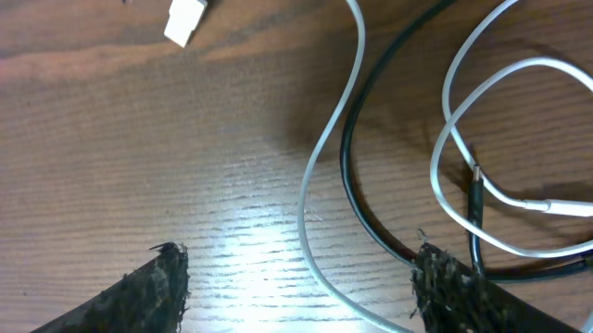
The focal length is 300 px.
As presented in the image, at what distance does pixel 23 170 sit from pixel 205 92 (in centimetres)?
13.2

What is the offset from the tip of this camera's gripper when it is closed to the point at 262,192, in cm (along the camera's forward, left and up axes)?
(6.9, 1.7, 2.0)

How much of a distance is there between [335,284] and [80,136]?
0.171m

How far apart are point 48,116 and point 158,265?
0.157 meters

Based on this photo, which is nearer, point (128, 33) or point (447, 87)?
point (447, 87)

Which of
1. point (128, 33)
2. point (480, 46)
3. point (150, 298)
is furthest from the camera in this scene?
point (128, 33)

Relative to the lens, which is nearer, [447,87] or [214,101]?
[447,87]

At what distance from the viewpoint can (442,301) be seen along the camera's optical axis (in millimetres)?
78

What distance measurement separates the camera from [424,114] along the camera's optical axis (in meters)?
0.144

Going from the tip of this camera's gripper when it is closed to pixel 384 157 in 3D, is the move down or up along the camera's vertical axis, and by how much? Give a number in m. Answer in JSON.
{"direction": "up", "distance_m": 0.039}

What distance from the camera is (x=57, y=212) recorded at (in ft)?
0.614

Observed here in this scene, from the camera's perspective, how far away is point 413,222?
0.153 metres

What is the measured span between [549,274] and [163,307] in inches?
6.84

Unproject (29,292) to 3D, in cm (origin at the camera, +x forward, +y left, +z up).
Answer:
(20.1, 17.8, -8.6)

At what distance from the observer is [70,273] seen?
0.193m

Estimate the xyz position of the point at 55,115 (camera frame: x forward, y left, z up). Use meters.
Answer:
(0.177, 0.142, 0.030)

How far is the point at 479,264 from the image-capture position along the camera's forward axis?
5.85 inches

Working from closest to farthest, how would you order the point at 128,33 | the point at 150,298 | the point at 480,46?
the point at 150,298 → the point at 480,46 → the point at 128,33

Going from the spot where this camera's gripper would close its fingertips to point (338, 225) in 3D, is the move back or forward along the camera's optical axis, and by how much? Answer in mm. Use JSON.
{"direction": "forward", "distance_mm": 65}

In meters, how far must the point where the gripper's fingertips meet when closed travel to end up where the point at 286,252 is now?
0.073

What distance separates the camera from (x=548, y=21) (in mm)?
130

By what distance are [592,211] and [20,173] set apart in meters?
0.313

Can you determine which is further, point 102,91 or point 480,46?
point 102,91

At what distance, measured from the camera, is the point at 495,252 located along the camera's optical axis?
0.488ft

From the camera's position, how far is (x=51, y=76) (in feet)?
0.568

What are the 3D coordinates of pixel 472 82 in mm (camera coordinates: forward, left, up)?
(138, -83, 38)

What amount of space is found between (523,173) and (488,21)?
0.235 feet
